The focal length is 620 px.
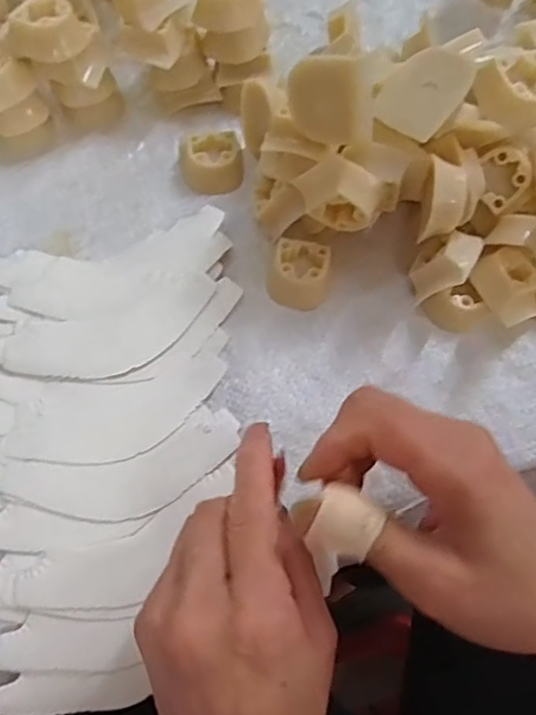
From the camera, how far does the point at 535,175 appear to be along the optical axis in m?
0.347

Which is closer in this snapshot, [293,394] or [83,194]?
[293,394]

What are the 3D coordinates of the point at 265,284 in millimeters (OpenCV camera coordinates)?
(-2, -42, 366)

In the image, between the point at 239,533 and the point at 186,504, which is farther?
the point at 186,504

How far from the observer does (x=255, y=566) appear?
20.9cm

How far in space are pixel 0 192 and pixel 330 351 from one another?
22.3cm

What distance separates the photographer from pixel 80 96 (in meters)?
0.399

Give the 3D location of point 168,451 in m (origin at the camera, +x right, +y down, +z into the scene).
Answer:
(-0.050, 0.048, 0.314)

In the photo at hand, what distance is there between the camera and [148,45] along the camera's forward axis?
37.5cm

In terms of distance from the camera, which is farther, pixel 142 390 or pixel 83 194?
pixel 83 194

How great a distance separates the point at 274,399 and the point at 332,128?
0.462ft

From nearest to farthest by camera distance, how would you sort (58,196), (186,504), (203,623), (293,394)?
(203,623), (186,504), (293,394), (58,196)

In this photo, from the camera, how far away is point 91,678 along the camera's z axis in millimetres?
285

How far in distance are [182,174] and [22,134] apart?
0.334 ft

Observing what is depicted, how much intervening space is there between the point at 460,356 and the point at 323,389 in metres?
0.082

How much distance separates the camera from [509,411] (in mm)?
345

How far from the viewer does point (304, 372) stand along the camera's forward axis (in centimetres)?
34.8

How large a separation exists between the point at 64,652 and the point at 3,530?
0.214 feet

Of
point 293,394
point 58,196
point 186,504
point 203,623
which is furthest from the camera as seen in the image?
point 58,196

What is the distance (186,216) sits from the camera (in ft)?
1.252

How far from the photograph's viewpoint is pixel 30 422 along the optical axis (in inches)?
12.69

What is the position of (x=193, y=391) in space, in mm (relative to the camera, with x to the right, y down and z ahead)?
(-40, 19, 334)

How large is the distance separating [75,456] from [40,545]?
4.6cm
